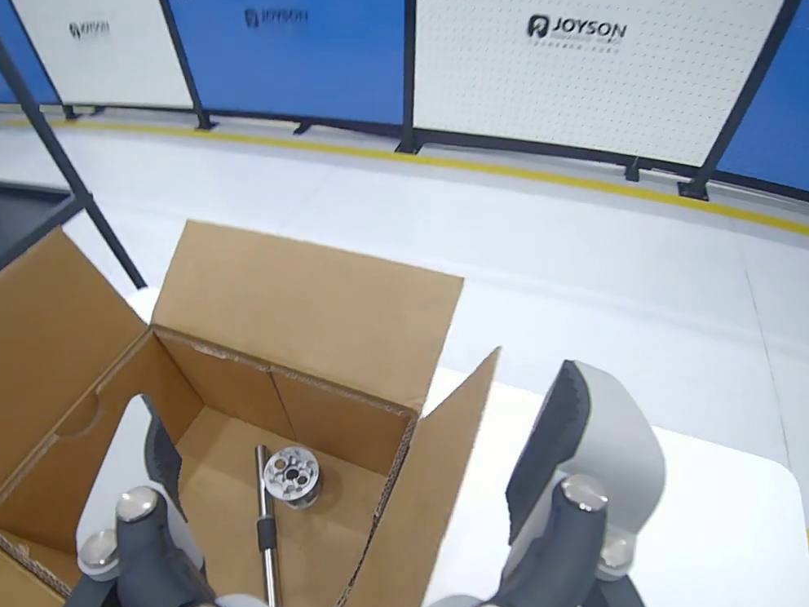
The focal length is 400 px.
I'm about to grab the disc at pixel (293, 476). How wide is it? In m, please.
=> 0.064
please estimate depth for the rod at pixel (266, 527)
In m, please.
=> 0.416
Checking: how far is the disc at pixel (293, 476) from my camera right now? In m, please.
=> 0.437
